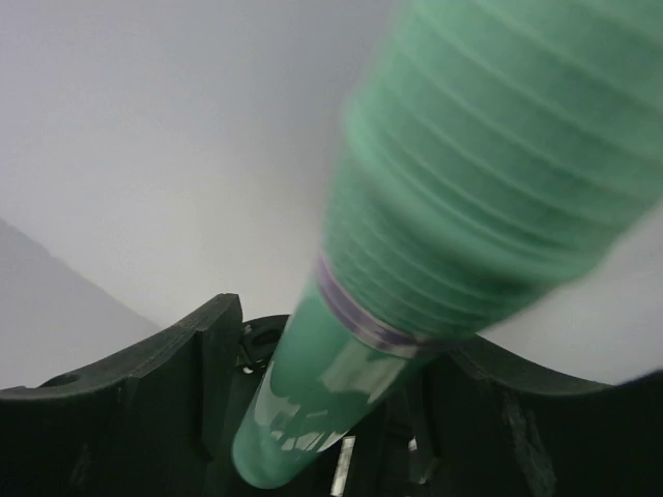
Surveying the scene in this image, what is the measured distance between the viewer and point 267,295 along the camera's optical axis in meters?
0.35

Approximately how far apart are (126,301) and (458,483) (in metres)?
0.45

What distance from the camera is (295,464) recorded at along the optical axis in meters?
0.14

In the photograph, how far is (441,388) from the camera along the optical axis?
93 millimetres

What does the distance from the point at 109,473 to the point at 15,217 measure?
0.35 meters

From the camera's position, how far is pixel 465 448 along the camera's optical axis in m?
0.08

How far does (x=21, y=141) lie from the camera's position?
0.25 m

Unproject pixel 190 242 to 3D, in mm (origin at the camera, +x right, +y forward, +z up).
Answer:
(-112, 316, 6)

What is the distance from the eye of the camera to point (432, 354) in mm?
94

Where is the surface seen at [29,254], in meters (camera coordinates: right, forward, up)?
(-0.262, 0.345, -0.003)

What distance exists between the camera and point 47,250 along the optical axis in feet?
1.18

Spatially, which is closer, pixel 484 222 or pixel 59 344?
pixel 484 222

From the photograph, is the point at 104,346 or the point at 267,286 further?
the point at 104,346

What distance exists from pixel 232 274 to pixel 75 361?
20.2cm

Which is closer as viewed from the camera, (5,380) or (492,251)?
(492,251)

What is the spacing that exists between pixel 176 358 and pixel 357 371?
4.2 centimetres

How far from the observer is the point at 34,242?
1.144 feet

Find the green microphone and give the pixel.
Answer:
(467, 186)
